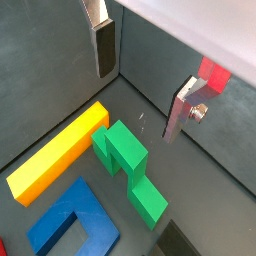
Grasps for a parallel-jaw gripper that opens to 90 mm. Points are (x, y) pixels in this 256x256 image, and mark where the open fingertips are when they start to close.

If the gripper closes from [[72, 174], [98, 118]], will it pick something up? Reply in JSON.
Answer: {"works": false, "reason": "misses"}

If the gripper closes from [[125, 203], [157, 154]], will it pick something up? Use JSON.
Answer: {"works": true}

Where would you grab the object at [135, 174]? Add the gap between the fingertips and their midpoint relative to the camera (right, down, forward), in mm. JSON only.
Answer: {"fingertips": [[119, 196], [136, 132]], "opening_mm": 87, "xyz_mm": [6, 38, 243]}

